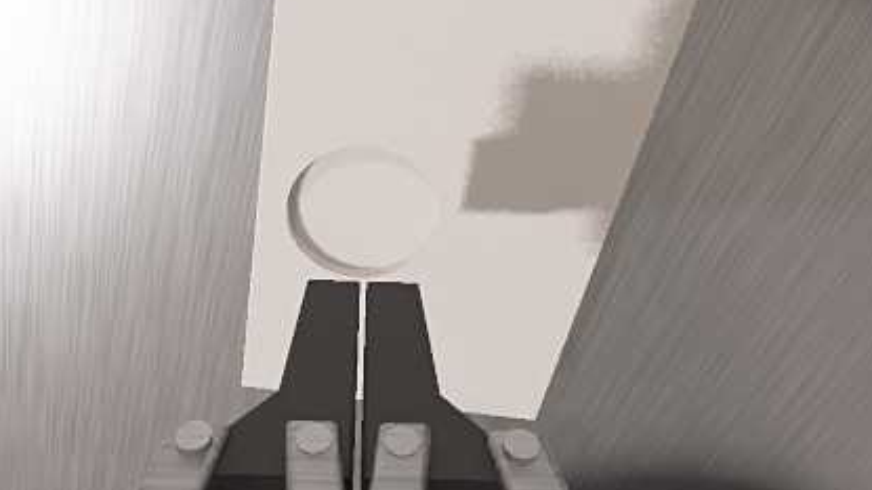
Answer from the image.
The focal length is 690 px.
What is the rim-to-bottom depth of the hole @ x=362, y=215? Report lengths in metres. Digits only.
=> 0.003
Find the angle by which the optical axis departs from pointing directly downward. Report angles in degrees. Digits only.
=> 33
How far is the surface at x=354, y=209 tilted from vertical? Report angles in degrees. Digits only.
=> 90
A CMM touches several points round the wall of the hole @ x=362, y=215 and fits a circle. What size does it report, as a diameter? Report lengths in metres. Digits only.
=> 0.035
